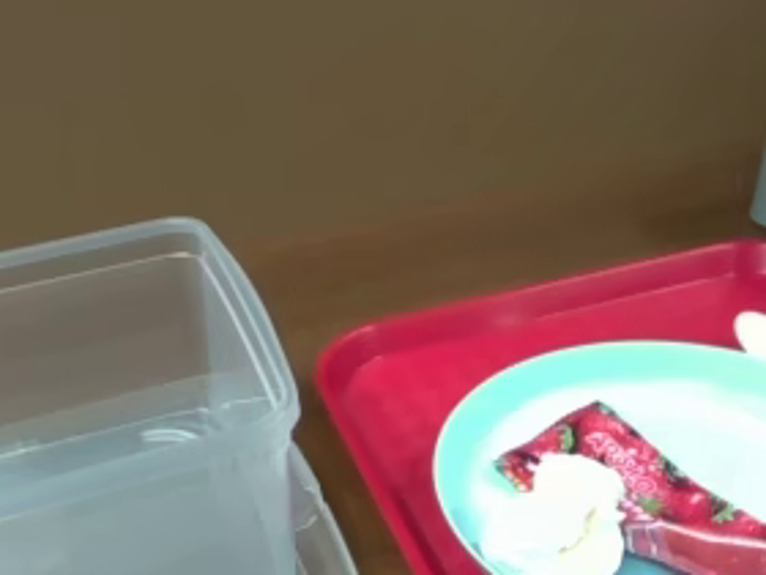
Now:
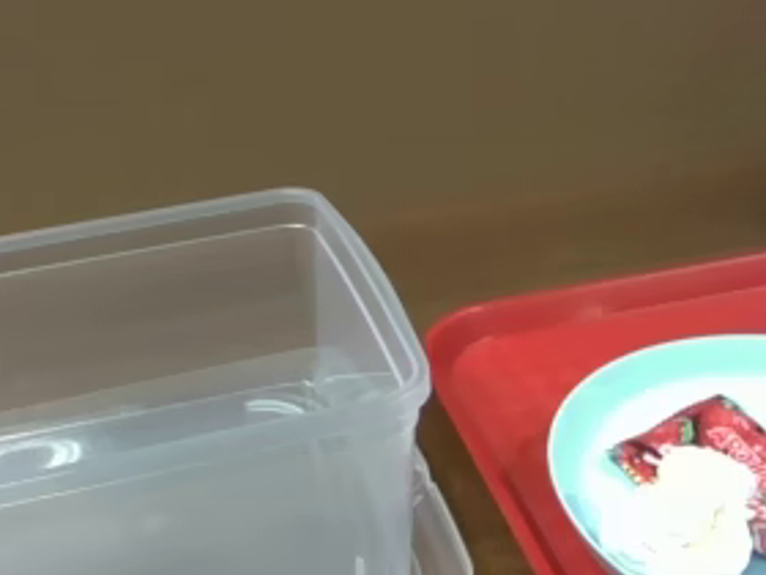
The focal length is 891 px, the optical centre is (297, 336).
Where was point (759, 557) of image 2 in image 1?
[631, 557]
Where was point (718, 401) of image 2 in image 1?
[595, 407]
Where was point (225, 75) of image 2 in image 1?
[116, 105]
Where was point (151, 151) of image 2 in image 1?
[45, 183]
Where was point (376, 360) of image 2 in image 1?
[256, 385]
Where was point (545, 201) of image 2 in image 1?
[439, 217]
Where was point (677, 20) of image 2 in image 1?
[554, 40]
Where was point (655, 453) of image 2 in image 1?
[536, 461]
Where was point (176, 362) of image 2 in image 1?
[70, 396]
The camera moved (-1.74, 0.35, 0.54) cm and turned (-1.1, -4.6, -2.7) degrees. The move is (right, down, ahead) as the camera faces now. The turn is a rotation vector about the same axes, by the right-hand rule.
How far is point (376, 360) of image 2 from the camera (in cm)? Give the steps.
Match in image 1: (256, 385)
Lens distortion: small
Without the rotation = (256, 385) rotated by (1.1, 4.6, 2.7) degrees = (326, 368)
Disparity in x = 326 - 376 = -50 px
Pixels from centre = 326 - 297 = 29 px
Depth = (focal length · move right - pixels from centre · move ahead) / disparity = (891 · (-1.74) - 29 · 0.54) / (-50) = (-1550.34 - 15.66) / (-50) = -1566 / (-50) = 31.3 cm
